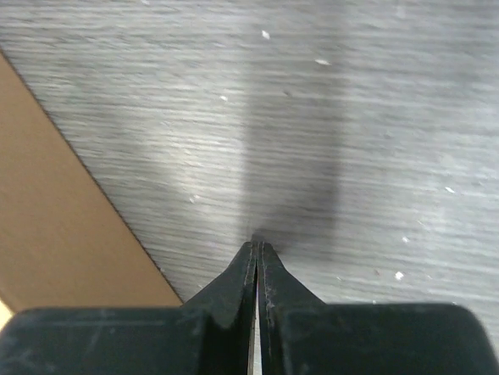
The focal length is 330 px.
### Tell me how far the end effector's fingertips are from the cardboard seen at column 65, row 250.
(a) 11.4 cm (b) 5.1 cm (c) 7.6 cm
c

